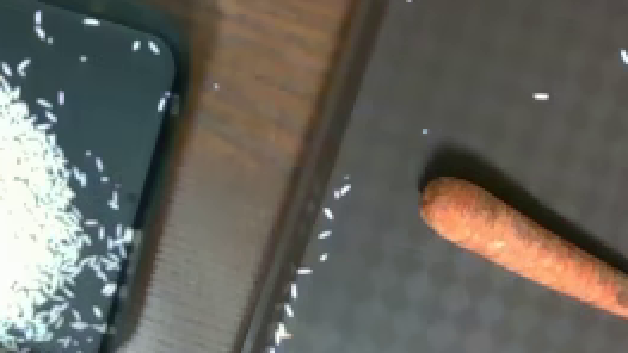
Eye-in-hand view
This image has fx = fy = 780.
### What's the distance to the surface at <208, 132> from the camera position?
35 centimetres.

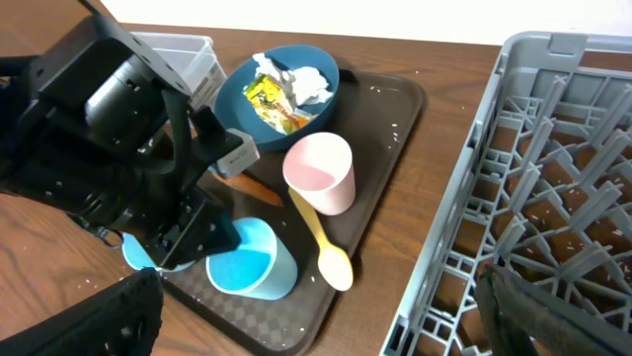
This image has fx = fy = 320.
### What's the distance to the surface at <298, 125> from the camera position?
48 centimetres.

